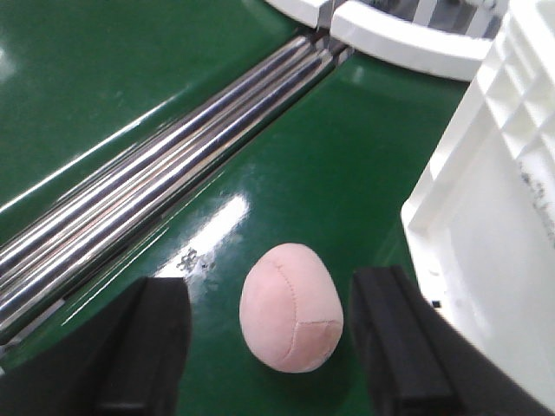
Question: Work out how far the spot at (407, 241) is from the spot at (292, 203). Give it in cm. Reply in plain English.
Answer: Measured in 3D, the distance from the spot at (407, 241) to the spot at (292, 203) is 11.3 centimetres.

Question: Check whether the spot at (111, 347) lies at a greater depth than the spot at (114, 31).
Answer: No

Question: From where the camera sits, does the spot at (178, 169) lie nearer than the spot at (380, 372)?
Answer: No

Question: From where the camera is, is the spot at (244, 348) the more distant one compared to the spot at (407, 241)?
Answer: No

